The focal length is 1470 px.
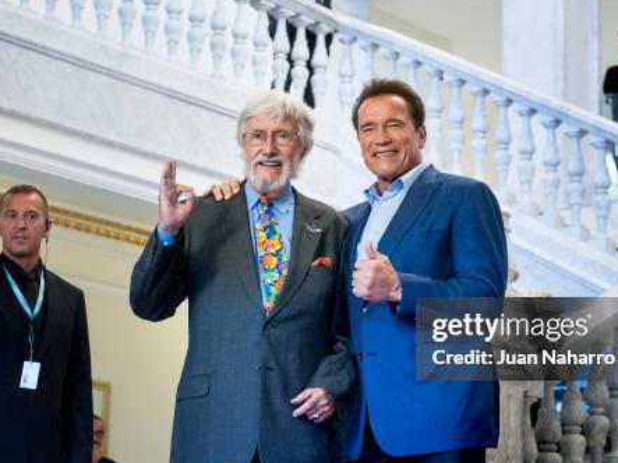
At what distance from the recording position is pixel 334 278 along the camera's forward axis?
3178mm

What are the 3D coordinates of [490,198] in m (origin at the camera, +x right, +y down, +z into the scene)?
(0.39, -0.07, 3.17)

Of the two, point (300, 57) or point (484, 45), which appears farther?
point (484, 45)

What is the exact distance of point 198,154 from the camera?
6934mm

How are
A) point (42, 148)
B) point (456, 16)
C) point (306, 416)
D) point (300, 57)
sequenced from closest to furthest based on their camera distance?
point (306, 416)
point (42, 148)
point (300, 57)
point (456, 16)

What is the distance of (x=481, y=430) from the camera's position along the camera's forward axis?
9.94ft

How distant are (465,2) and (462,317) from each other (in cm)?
1101

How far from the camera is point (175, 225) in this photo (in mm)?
3028

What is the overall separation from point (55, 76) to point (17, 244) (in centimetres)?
217

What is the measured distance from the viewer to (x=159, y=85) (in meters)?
6.78

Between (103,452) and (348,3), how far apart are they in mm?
5911

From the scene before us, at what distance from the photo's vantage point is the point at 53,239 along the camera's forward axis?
8187 millimetres

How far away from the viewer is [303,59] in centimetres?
759

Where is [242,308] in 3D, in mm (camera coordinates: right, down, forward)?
(-140, 162, 3076)

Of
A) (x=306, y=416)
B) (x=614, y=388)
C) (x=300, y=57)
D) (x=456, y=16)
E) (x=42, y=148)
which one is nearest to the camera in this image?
(x=306, y=416)

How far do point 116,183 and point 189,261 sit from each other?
3442 millimetres

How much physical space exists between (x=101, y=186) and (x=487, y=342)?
11.9ft

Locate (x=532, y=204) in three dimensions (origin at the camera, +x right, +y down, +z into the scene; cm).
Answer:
(122, -15, 799)

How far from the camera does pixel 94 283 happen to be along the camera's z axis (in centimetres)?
851

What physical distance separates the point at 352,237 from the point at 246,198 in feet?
0.83

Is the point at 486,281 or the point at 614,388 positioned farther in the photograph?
the point at 614,388

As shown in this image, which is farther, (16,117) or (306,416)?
(16,117)

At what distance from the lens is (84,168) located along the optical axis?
250 inches
